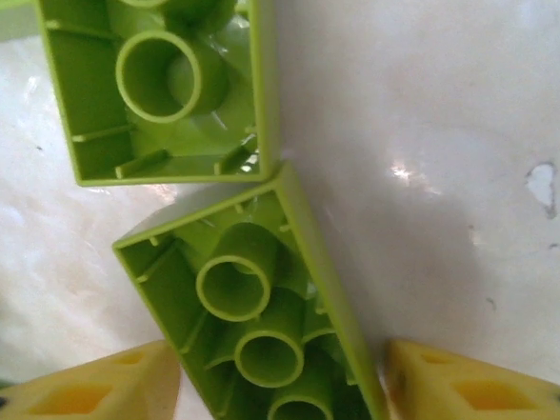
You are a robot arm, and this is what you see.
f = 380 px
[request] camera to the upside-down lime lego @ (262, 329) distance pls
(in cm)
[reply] 6.9 centimetres
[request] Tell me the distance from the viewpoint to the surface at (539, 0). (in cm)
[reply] 6.5 centimetres
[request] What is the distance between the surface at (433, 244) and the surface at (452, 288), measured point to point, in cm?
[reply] 1.2 centimetres
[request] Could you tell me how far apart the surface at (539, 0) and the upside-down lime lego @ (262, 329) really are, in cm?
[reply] 7.6 centimetres
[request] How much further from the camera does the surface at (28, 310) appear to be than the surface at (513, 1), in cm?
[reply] 3.3 centimetres
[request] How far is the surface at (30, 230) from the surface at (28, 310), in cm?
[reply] 2.4 centimetres
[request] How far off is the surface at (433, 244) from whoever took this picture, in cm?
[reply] 8.1 centimetres
